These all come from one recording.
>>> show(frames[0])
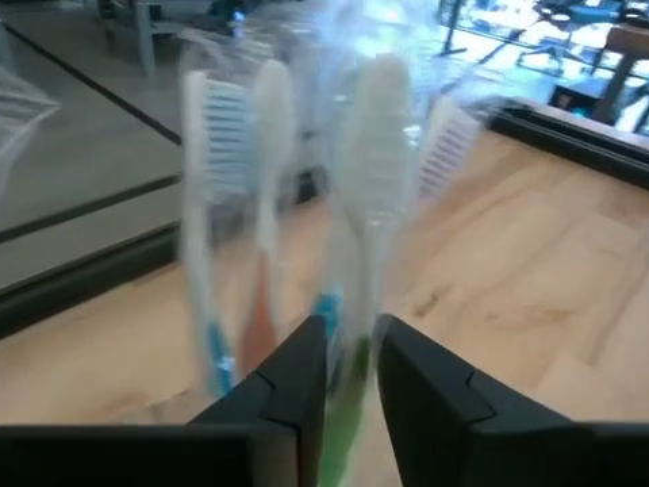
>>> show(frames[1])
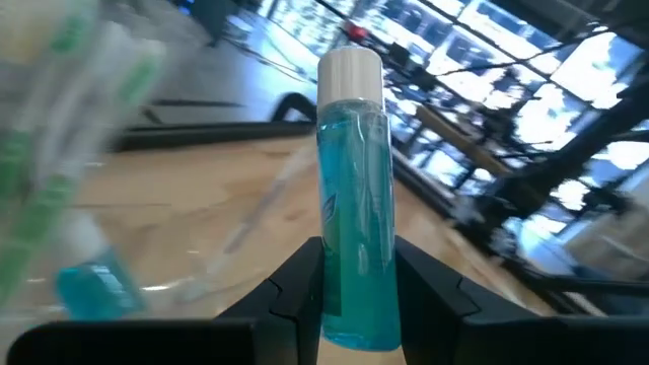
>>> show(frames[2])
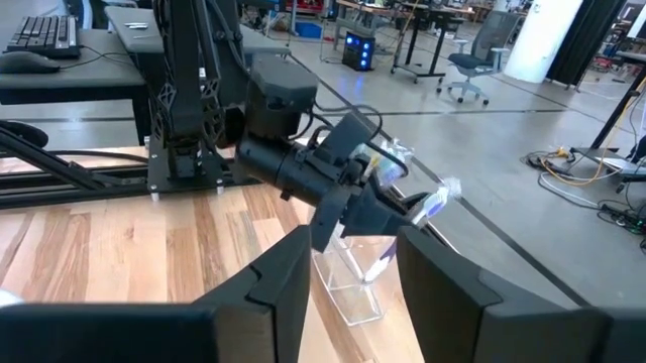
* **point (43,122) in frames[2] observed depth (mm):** 2446
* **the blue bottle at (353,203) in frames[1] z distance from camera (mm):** 93
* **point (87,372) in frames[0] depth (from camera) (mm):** 232
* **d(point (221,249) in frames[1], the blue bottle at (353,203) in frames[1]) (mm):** 240
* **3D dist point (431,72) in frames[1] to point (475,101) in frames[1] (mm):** 675
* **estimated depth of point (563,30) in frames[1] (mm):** 3465
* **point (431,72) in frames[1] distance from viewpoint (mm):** 4064
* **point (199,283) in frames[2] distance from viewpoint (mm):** 433
